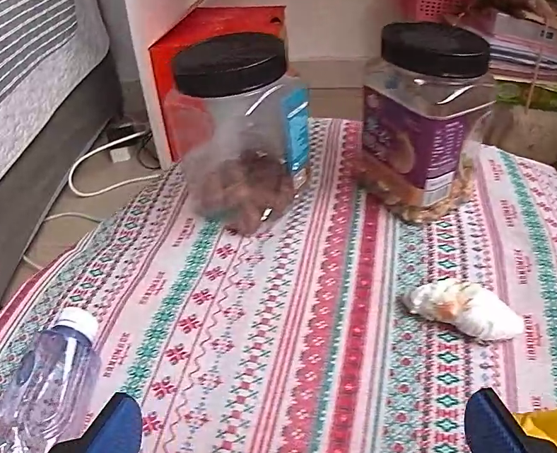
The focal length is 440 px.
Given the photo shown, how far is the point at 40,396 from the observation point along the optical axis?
0.888 feet

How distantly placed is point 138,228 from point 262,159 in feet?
0.529

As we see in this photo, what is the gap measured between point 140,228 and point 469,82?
341 mm

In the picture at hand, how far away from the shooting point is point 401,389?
27.4 cm

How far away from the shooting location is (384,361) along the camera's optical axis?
0.293 meters

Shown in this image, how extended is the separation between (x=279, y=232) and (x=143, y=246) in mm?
134

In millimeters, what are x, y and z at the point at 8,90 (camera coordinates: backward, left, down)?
(-658, 492, -262)

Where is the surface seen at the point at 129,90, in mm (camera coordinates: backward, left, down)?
(-1193, 441, -409)

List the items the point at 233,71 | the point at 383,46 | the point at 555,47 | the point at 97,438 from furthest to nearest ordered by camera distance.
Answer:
the point at 555,47 → the point at 383,46 → the point at 233,71 → the point at 97,438

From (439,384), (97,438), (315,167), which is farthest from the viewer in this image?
(315,167)

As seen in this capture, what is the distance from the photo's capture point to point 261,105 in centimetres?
33.0

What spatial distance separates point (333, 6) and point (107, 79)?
0.645 meters

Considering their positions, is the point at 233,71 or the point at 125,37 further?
the point at 125,37

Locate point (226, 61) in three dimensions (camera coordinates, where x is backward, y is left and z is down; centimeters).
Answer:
(-31.7, 4.0, -12.7)

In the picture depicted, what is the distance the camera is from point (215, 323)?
32.6 cm

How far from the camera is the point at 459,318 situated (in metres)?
0.293

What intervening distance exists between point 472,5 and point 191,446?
985 millimetres

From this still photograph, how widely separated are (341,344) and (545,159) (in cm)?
85.0

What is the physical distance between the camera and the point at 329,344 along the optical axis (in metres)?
0.307

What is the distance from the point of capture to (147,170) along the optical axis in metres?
0.998

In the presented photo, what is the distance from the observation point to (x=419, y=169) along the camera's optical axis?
1.160 feet

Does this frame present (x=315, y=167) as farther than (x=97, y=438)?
Yes

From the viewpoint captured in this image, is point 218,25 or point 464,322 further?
point 218,25
